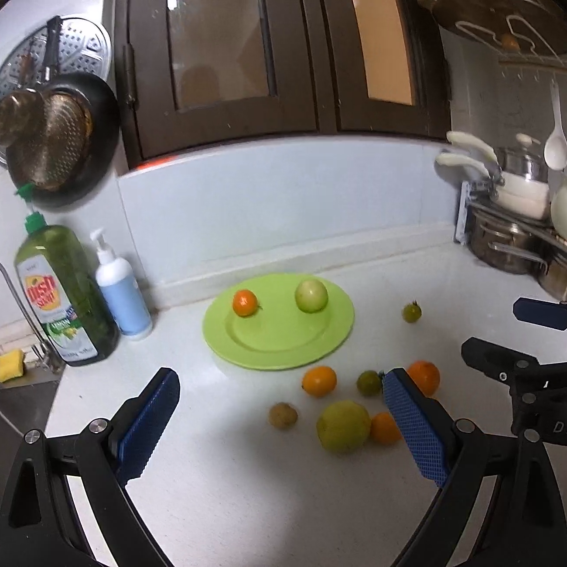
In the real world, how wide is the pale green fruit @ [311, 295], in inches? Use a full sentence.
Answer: The breadth of the pale green fruit @ [311, 295] is about 2.0 inches.
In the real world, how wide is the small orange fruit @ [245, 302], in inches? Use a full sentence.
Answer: The breadth of the small orange fruit @ [245, 302] is about 1.5 inches.
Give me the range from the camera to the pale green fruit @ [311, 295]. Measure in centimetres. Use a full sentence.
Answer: The depth of the pale green fruit @ [311, 295] is 38.1 centimetres.
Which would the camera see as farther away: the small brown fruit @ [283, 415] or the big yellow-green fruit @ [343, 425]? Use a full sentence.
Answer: Checking the small brown fruit @ [283, 415] against the big yellow-green fruit @ [343, 425], the farther from the camera turns out to be the small brown fruit.
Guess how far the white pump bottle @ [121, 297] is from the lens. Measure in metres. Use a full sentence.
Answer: The distance between the lens and the white pump bottle @ [121, 297] is 0.340 metres.
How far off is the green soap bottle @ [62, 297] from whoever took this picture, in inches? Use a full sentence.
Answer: Along the camera's viewing axis, the green soap bottle @ [62, 297] is 10.9 inches out.
